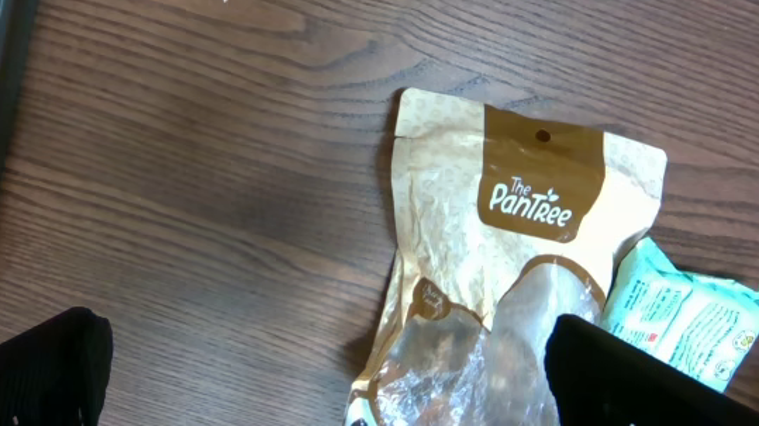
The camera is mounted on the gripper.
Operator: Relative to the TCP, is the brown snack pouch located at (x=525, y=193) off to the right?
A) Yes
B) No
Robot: A)
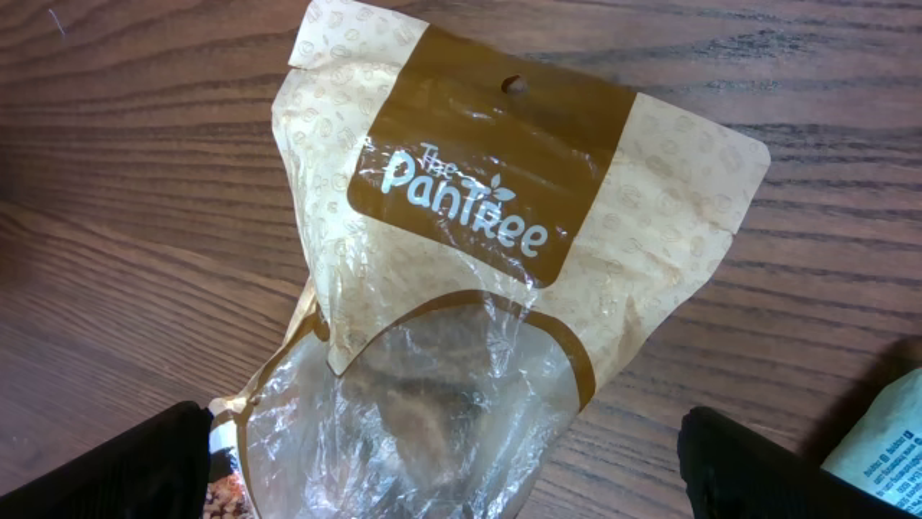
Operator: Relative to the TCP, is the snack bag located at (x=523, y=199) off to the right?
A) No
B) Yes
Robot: B)
